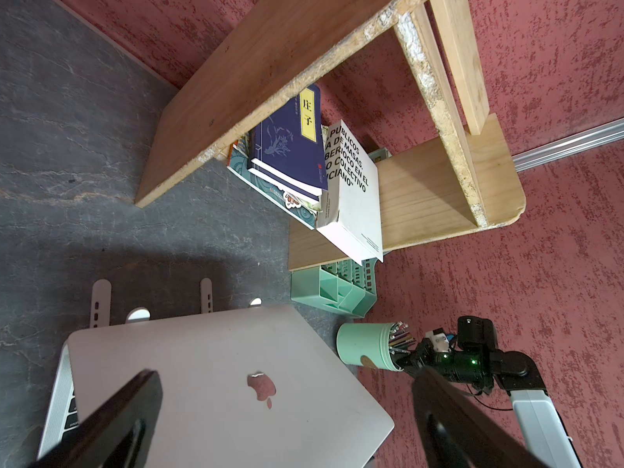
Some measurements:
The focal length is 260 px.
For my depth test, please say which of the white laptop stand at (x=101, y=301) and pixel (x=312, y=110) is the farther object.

pixel (x=312, y=110)

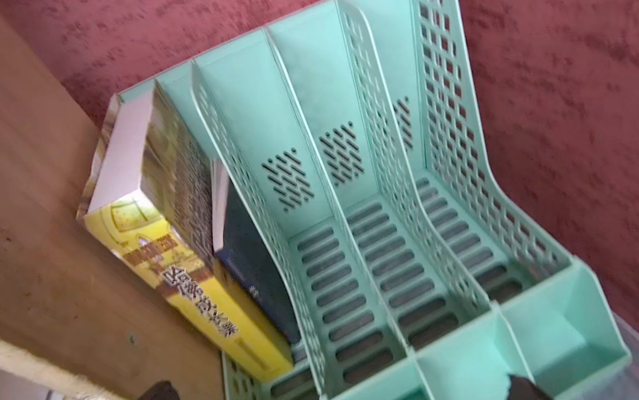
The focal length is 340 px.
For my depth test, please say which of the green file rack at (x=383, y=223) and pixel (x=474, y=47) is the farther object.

the green file rack at (x=383, y=223)

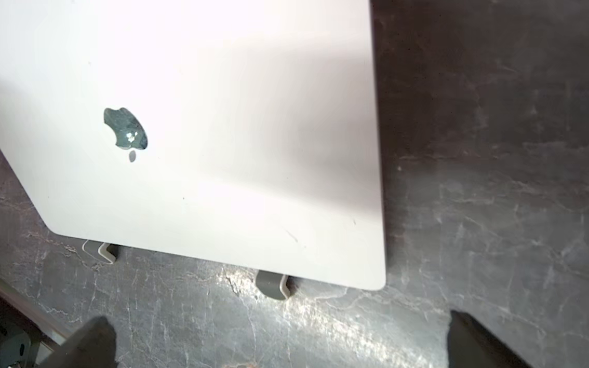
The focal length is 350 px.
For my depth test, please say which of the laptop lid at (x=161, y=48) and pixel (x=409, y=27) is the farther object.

pixel (x=409, y=27)

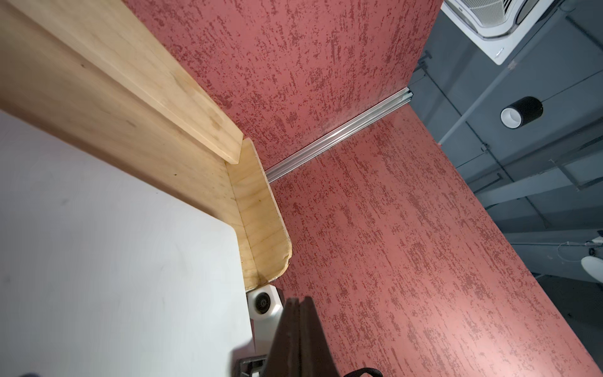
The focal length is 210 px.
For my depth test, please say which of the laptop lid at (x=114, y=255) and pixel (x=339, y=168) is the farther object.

pixel (x=339, y=168)

